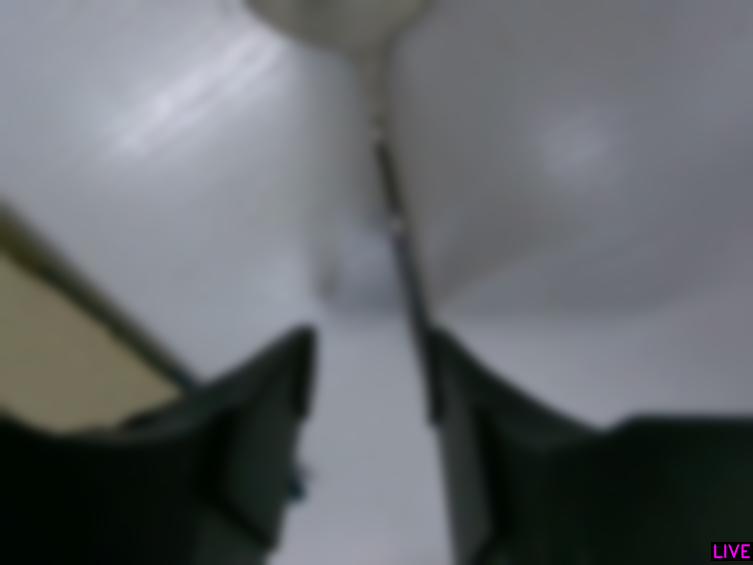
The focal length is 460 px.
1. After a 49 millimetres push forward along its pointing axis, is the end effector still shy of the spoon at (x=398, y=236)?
No.
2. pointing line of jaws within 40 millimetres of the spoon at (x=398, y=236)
Yes.
